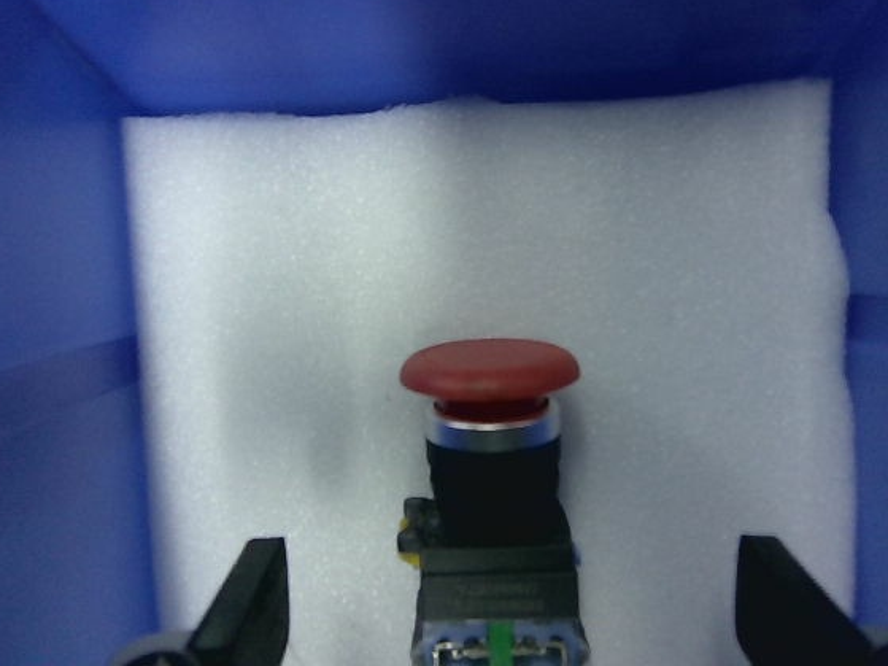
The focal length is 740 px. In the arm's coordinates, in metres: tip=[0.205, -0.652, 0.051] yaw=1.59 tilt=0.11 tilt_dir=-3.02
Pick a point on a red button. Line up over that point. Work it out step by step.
Red button: pixel (494, 379)
Where the gripper would land: (518, 551)
Gap right in the picture ≈ -0.004 m
Gap up in the picture ≈ 0.039 m
Picture right, in the arm's axes = (cos(yaw), sin(yaw)) = (cos(1.59), sin(1.59)) = (-0.019, 1.000)
Picture up, in the arm's axes = (-sin(yaw), cos(yaw)) = (-1.000, -0.019)
Move = gap right × picture right + gap up × picture up = -0.004 × (-0.019, 1.000) + 0.039 × (-1.000, -0.019) = (-0.039, -0.005) m
Goal = tip + move = (0.205, -0.652) + (-0.039, -0.005) = (0.166, -0.657) m
Distance to move = √((-0.039)² + (-0.005)²) = 0.039 m
Lined up before moving (within 0.02 m)? 0.039 ≥ 0.02, so no
